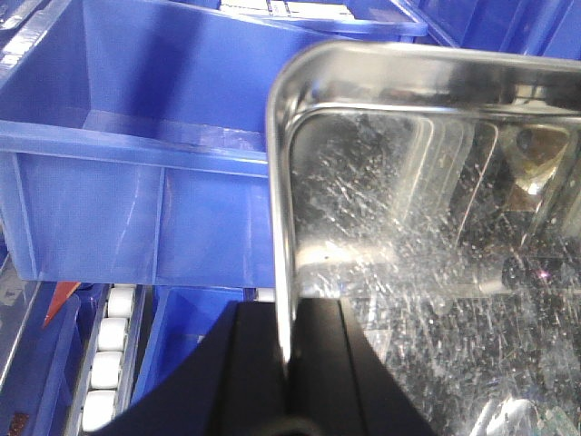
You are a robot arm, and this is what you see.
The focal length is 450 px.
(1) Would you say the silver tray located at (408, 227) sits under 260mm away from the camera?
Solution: Yes.
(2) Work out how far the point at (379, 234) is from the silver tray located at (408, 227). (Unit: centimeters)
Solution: 1.6cm.
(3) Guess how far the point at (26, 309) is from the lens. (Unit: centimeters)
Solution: 44.6cm.
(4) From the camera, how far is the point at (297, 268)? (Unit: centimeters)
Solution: 17.4cm.
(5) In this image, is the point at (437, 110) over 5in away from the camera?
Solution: Yes.
